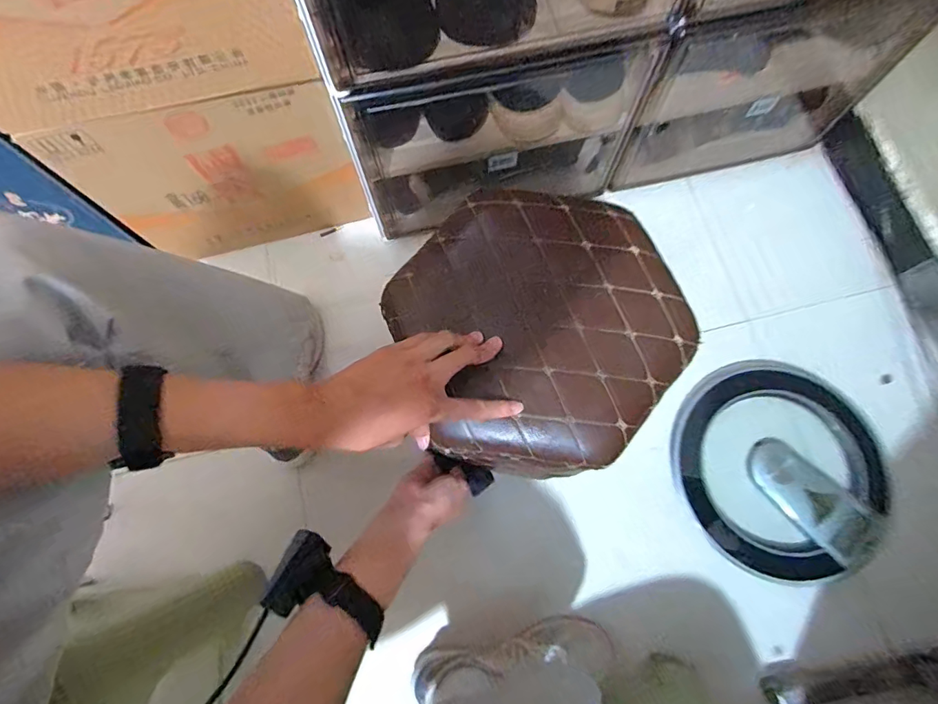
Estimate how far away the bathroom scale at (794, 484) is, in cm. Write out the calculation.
Opposite edges: (779, 361), (779, 581)
Physical size ≈ 35.8 cm
Size in pixels = 581 - 361 = 220 px
Focal length ≈ 480 px
Distance = focal length · physical size / size in pixels = 480 · 35.8 / 220 = 78.1 cm
